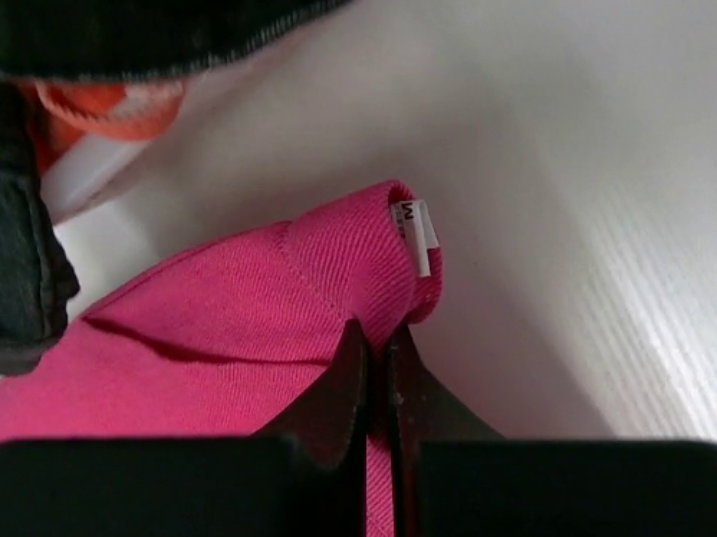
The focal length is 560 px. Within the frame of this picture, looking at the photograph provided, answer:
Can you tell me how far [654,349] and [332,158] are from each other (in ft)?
0.488

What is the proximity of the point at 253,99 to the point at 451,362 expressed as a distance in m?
0.143

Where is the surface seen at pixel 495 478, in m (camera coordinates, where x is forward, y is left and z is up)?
(0.033, -0.008, -0.012)

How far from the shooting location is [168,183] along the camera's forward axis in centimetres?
27.0

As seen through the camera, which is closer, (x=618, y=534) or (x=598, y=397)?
(x=618, y=534)

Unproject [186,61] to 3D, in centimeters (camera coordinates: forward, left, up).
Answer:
(10.0, 3.1, 3.7)

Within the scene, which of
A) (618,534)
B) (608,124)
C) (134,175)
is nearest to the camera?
(618,534)

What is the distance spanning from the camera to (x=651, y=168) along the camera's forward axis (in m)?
0.197

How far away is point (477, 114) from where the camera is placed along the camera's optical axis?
216 millimetres

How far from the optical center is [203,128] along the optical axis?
10.21 inches

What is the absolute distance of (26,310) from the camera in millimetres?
167

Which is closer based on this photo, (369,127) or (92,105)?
(92,105)

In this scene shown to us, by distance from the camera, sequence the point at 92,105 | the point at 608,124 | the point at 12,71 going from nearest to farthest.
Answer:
the point at 12,71, the point at 92,105, the point at 608,124

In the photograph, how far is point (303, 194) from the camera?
24.7cm

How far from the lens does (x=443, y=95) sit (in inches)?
8.64

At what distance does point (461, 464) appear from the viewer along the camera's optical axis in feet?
0.109

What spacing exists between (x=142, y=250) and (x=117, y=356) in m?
0.055

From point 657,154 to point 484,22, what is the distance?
81mm

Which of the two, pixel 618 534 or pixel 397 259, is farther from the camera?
pixel 397 259

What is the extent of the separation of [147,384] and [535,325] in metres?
0.167

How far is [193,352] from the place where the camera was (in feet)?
0.773

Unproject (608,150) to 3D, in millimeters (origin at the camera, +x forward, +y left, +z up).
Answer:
(201, -92, 44)

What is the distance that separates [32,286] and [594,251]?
0.187 metres
